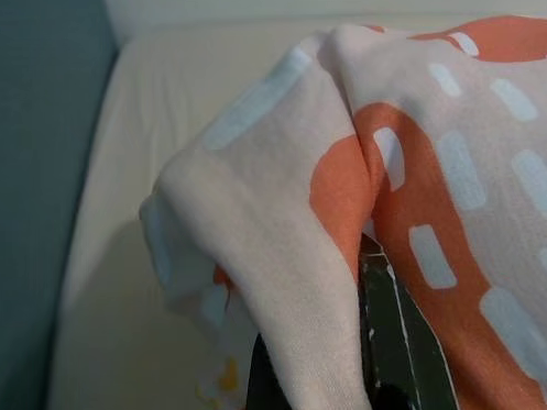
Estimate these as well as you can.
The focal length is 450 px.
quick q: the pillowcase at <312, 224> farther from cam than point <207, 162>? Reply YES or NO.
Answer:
NO
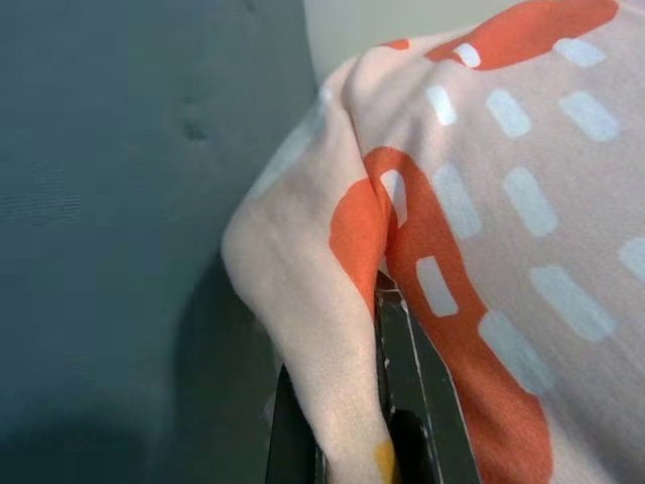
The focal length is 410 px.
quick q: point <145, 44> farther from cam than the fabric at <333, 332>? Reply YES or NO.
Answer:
YES
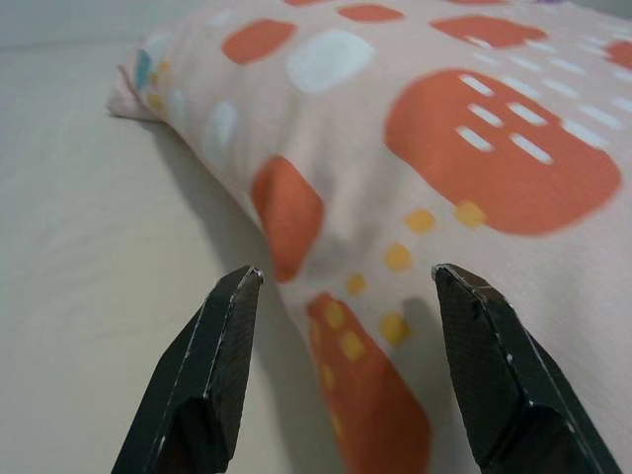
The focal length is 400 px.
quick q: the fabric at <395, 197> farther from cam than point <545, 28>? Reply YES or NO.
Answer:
NO
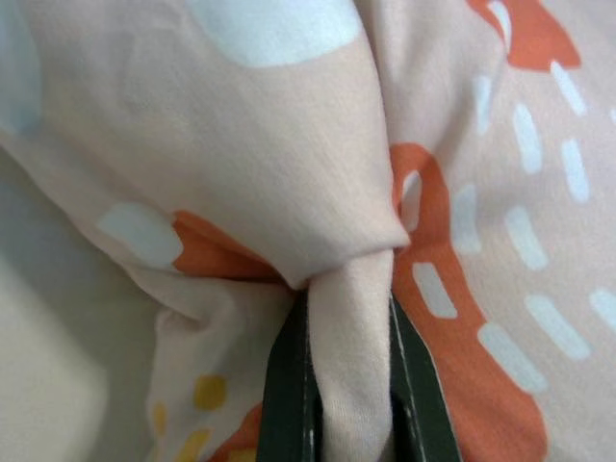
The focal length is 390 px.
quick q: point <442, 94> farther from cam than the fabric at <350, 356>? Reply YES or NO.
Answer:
YES
